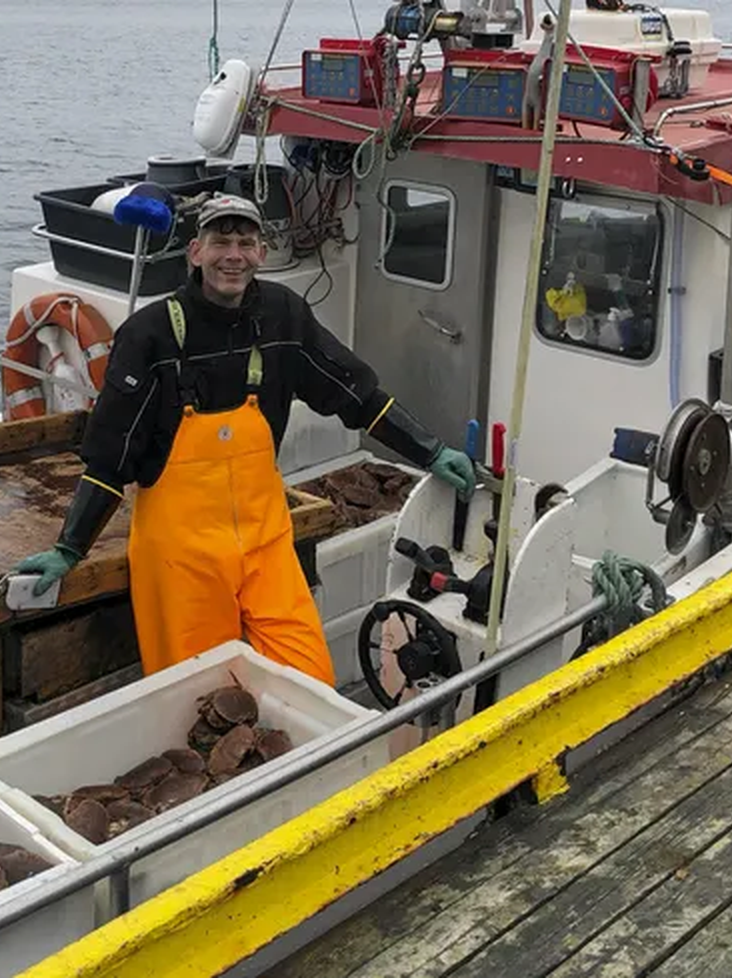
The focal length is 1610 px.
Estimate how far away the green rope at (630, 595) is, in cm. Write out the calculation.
Edges: (594, 622), (664, 583)
Physical size ~ 25.1 cm
Size in the image = sqrt((664 - 594)**2 + (622 - 583)**2) = 80 px
Depth = focal length * physical size / size in the image = 1610 * 25.1 / 80 = 505.1 cm
